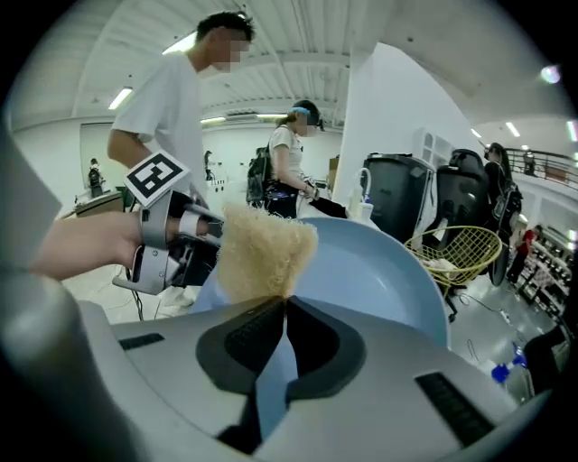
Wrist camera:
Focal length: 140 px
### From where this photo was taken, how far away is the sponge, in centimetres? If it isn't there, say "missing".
10.5 cm

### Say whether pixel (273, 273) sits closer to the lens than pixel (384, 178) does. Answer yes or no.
yes

